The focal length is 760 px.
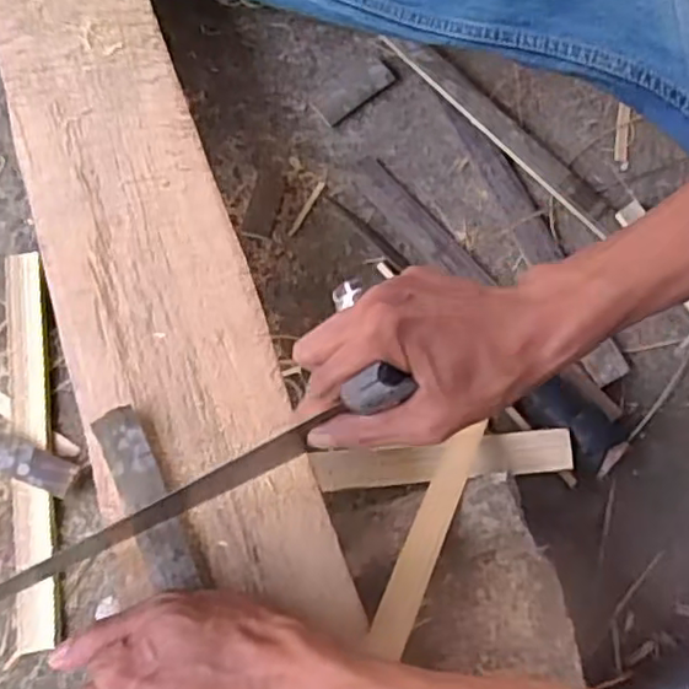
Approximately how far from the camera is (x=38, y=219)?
1.785 feet

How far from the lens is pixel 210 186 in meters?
0.544

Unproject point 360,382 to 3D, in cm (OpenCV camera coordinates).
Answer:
(1.0, 1.6, 36.8)

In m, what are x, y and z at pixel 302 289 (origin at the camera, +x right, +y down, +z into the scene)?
(-0.032, -0.051, 0.647)

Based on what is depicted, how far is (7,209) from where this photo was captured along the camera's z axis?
0.674m

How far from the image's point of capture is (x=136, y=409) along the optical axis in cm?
50.0

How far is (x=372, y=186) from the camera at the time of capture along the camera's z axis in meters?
0.646

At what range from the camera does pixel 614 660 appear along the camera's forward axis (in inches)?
22.53

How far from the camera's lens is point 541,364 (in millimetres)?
365

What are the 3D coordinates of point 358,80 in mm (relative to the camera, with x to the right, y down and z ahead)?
(15, -243, 667)

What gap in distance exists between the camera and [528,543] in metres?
0.499

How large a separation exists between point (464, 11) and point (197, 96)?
27.1 centimetres

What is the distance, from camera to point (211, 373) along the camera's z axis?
49.8 centimetres
